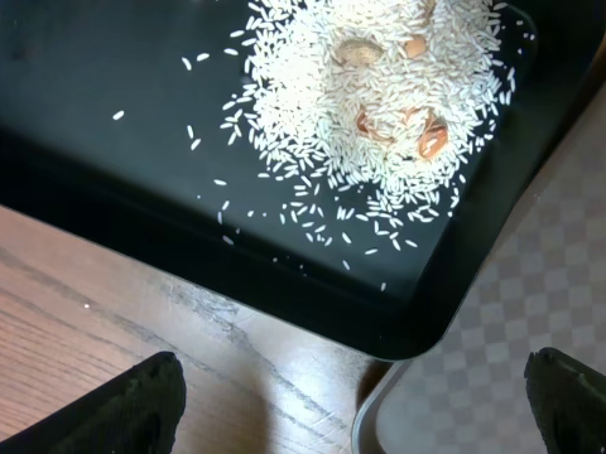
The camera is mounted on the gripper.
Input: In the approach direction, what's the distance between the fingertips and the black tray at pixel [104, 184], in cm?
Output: 12.6cm
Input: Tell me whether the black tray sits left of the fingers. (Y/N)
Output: Y
